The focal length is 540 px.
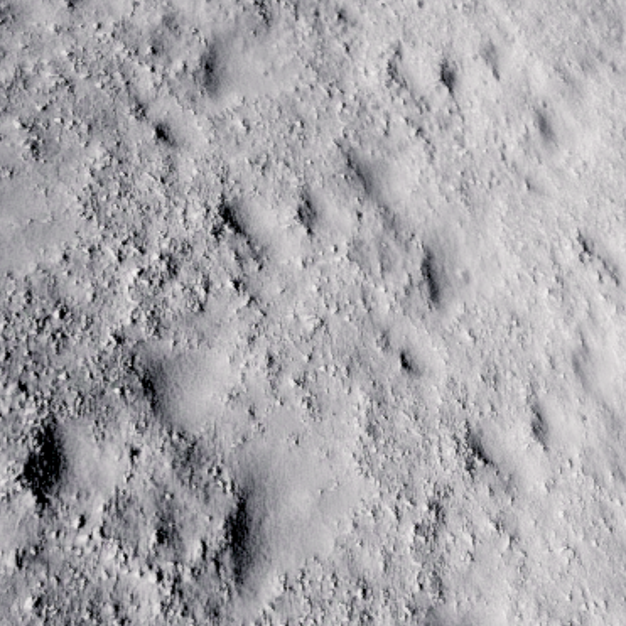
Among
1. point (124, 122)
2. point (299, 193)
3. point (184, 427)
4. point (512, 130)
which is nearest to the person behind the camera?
point (184, 427)

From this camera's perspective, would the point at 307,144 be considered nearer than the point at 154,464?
No

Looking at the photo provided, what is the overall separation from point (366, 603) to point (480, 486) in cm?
193

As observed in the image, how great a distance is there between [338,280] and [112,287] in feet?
8.82

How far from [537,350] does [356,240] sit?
118 inches

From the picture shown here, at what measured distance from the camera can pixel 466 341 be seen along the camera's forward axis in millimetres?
7228

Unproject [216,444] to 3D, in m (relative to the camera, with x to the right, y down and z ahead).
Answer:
(-0.97, 1.32, 5.52)

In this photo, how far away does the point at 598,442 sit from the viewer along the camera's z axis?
24.3 feet

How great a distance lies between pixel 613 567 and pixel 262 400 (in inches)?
191

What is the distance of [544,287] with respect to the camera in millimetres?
8077

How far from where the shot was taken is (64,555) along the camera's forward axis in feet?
15.4

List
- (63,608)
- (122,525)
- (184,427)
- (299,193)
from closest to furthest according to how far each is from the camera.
1. (63,608)
2. (122,525)
3. (184,427)
4. (299,193)

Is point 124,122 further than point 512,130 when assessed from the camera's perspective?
No

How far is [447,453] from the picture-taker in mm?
6552

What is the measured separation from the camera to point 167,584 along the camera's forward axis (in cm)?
494

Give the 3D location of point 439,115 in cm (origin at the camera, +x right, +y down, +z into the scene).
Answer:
(205, -321, 862)

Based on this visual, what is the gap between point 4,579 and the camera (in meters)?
4.45

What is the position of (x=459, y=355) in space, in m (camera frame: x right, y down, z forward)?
(1.92, 0.54, 7.11)

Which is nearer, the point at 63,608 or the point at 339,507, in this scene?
the point at 63,608

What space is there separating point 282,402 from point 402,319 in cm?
202

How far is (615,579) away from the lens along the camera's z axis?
6744 millimetres

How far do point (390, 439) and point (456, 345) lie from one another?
166 cm

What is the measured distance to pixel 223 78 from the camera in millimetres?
7204
